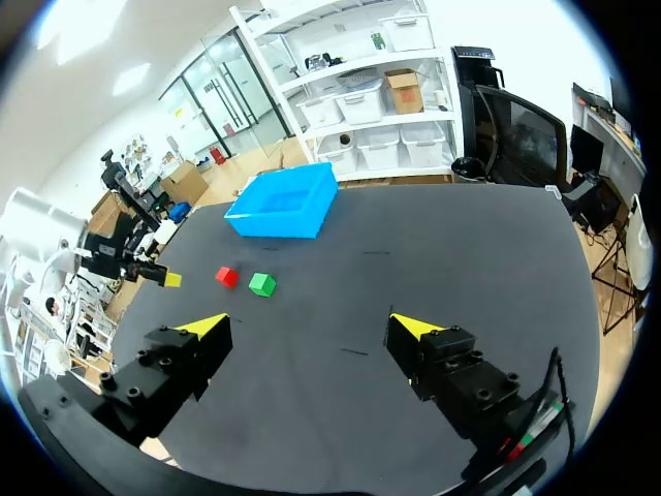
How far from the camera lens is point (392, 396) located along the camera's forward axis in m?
0.193

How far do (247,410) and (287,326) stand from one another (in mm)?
151

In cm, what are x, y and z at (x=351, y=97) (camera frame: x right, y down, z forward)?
(19.5, -85.5, 108.2)

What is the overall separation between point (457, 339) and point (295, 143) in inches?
131.73

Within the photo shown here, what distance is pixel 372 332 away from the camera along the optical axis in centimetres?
26.0

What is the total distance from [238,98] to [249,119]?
17.88 inches

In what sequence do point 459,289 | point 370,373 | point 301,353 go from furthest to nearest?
point 301,353 → point 459,289 → point 370,373

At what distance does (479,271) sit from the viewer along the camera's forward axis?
245mm

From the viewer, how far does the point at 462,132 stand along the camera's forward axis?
1024mm

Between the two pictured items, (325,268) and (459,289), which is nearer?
(459,289)

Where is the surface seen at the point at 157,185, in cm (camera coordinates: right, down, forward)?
(-288.3, -101.0, 303.8)

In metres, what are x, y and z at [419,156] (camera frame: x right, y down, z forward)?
(0.691, -0.583, 1.301)

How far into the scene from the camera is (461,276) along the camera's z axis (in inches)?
10.02

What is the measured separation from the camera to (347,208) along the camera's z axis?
44.2 centimetres

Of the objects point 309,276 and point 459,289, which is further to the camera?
point 309,276

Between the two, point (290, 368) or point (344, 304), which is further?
point (344, 304)

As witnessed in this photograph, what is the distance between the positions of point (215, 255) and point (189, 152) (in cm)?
479.0

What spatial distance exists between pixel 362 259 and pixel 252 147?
3.965 metres

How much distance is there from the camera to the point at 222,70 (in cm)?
255.9

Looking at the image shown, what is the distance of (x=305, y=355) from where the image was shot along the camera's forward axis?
270mm

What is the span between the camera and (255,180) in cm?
55.5

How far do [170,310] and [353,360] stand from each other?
457 millimetres

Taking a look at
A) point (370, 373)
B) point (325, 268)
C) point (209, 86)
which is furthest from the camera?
point (209, 86)
